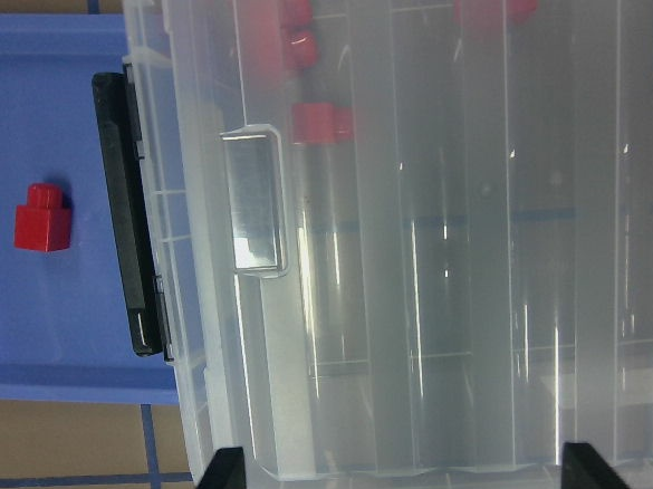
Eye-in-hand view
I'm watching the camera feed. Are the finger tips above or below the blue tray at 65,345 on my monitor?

In the photo, the finger tips are below the blue tray at 65,345.

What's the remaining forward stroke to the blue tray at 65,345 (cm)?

32.2 centimetres ahead.

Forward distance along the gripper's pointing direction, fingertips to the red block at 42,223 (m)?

About 0.290 metres along the axis.

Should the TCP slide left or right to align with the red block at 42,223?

From what I can see, left.

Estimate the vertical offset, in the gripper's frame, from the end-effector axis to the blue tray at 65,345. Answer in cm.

The gripper's vertical error to the blue tray at 65,345, expressed in its own frame, is 5.1 centimetres down.

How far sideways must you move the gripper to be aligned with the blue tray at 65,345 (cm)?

29.4 centimetres left to line up with the blue tray at 65,345.

